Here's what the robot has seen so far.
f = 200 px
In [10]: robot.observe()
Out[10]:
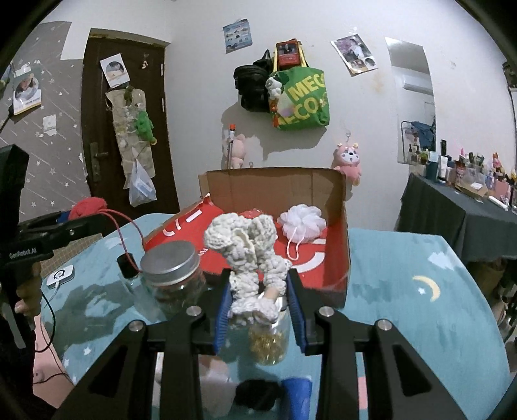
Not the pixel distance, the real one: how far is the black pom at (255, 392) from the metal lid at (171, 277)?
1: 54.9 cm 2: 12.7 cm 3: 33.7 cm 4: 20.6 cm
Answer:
2
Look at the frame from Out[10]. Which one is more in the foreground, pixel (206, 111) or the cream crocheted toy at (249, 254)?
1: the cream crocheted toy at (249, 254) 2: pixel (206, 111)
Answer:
1
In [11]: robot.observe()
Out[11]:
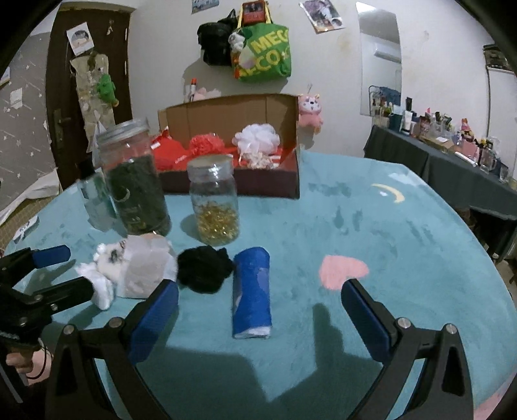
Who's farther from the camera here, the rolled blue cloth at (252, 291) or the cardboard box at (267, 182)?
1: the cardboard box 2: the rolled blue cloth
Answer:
1
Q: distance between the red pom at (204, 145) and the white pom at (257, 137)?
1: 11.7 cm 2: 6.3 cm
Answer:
1
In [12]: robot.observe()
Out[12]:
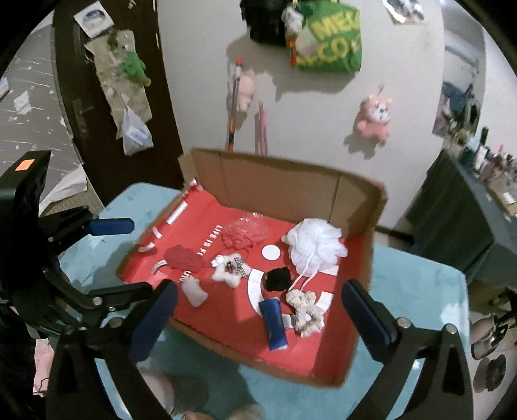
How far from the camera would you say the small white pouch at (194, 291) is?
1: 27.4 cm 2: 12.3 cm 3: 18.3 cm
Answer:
1
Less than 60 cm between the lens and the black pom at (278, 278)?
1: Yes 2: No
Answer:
1
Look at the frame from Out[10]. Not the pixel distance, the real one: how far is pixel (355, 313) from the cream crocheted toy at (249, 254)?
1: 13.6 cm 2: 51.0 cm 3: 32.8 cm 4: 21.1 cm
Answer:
4
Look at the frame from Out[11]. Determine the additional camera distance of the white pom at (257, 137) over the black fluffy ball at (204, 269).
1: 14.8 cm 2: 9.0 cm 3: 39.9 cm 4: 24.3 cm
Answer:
4
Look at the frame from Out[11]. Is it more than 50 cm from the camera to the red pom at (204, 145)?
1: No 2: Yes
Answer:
1
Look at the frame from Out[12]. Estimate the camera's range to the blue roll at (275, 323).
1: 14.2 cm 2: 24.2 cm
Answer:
2
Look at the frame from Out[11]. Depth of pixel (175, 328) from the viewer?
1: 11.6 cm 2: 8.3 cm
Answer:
1
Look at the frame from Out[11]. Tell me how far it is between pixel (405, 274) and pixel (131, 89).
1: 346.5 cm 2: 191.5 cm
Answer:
2
